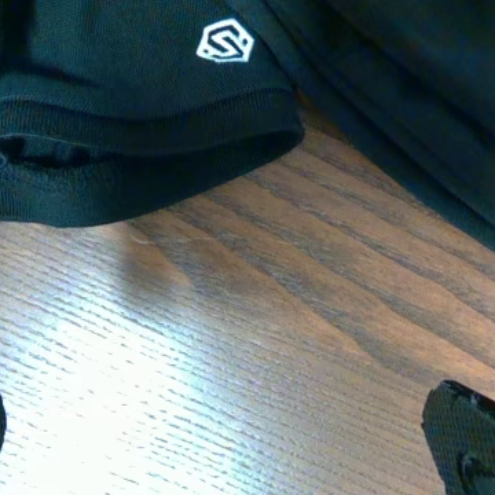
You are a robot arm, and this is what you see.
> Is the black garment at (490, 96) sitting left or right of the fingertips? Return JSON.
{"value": "right"}
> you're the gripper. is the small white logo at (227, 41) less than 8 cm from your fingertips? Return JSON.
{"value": false}
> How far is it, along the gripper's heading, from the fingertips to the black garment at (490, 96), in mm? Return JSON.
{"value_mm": 94}
